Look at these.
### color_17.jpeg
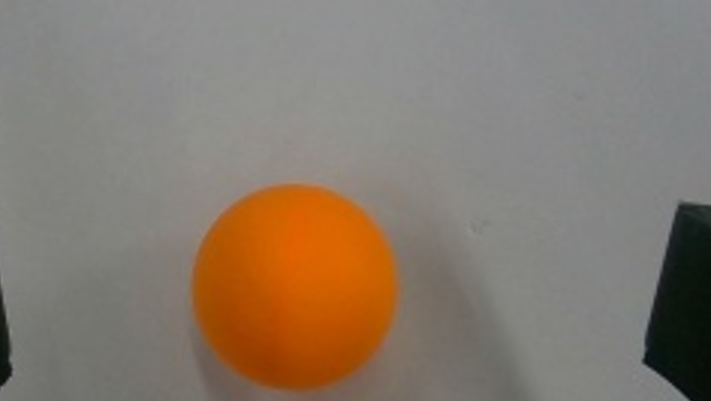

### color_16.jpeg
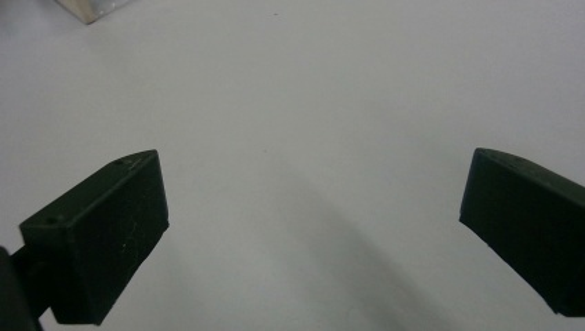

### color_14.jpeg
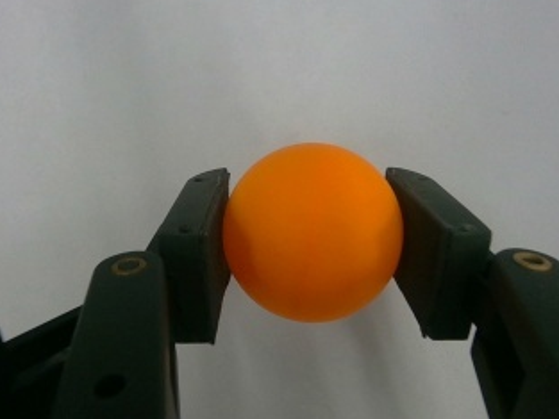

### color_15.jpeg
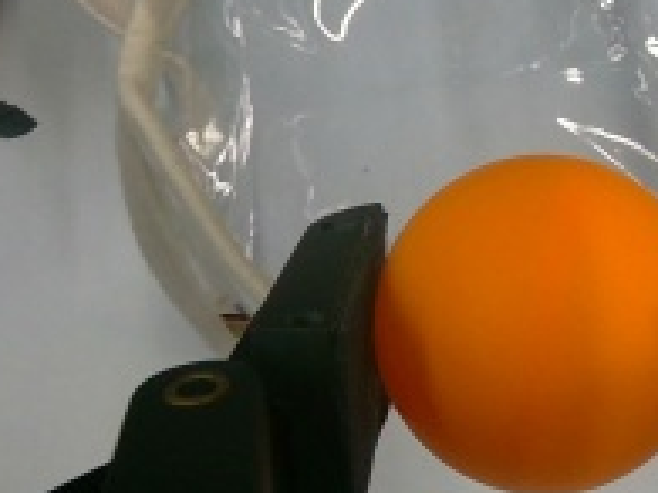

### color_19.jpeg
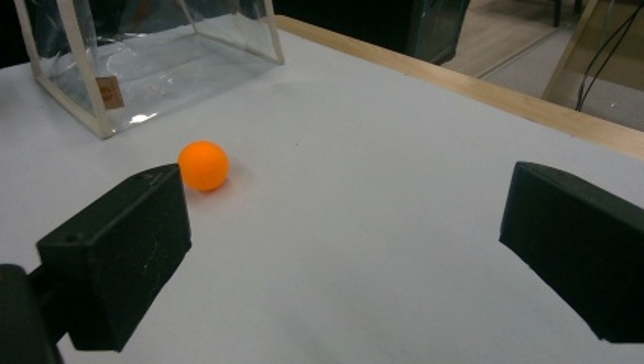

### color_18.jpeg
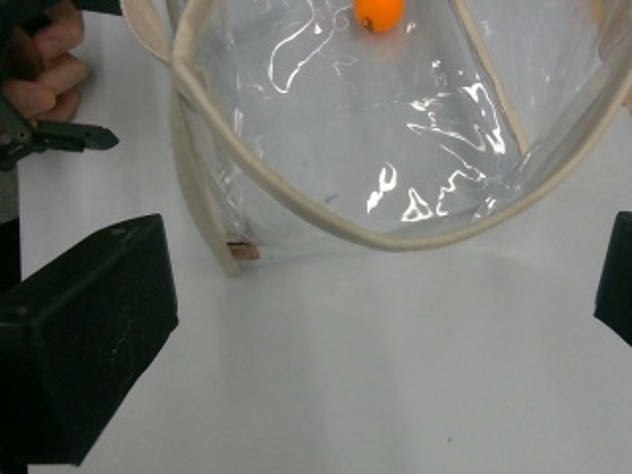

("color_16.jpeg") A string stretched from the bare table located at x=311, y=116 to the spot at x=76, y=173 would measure 6.4 in.
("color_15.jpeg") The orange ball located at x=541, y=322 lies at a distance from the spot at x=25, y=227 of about 13.0 in.
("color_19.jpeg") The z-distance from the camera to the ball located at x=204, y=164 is 10.1 in.
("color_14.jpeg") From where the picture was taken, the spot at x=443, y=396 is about 4.9 in away.
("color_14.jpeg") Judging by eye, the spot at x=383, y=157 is 5.3 in from the camera.
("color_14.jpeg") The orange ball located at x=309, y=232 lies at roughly 3.3 in from the camera.
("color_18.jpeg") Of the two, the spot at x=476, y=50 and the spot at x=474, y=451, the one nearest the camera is the spot at x=474, y=451.
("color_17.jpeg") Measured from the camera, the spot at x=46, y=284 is 5.7 in away.
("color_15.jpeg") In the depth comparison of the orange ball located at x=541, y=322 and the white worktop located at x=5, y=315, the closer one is the orange ball.
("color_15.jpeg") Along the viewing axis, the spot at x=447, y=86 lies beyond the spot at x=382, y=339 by 9.9 in.
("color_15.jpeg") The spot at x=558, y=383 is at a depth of 3.1 in.
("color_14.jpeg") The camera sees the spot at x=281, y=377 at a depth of 5.1 in.
